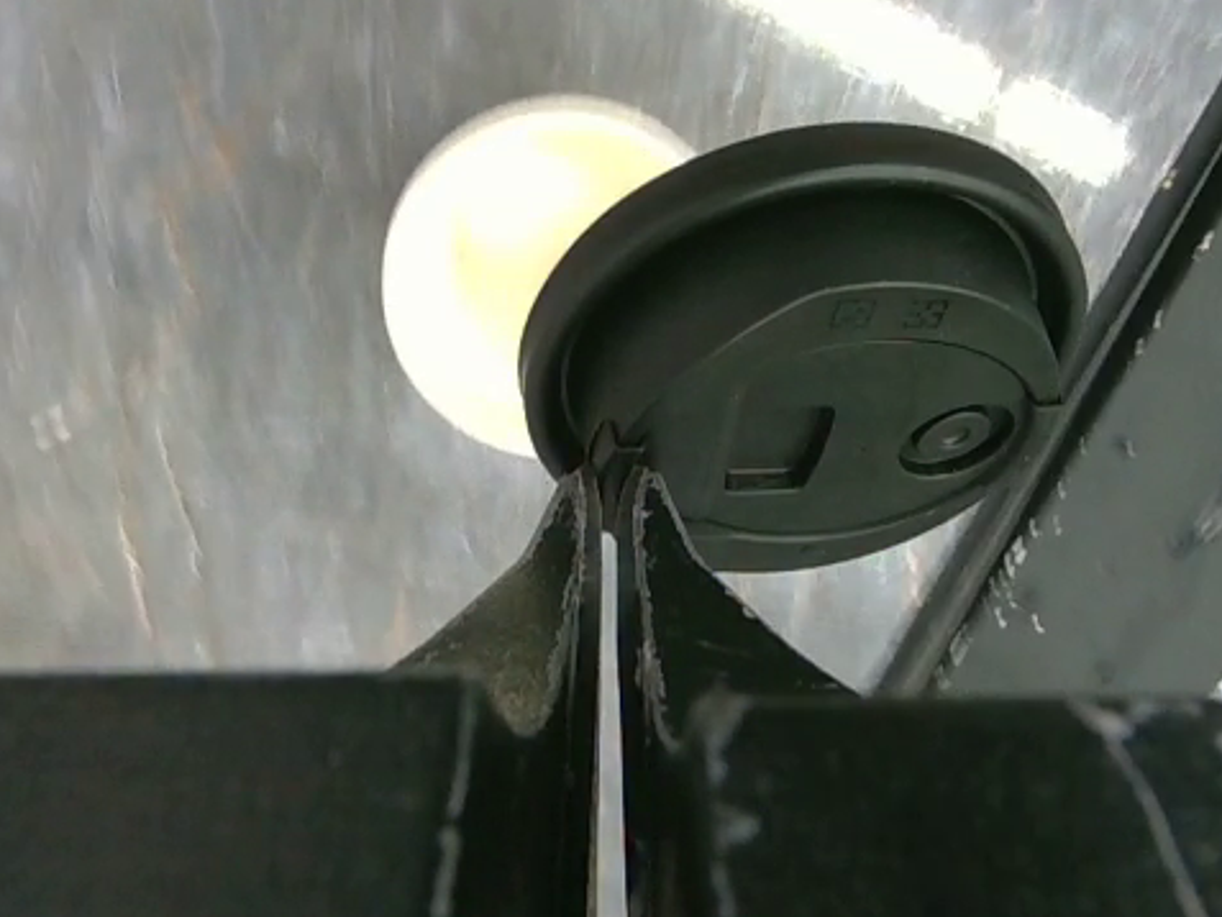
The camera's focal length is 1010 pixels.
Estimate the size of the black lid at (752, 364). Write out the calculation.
True span ≈ 8.4 cm
Opposite edges: (532, 438), (1077, 256)
Apparent span = √((1077 − 532)² + (438 − 256)²) = 575 px
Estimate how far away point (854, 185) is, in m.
0.128
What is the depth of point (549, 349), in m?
0.143
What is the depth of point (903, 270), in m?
0.127
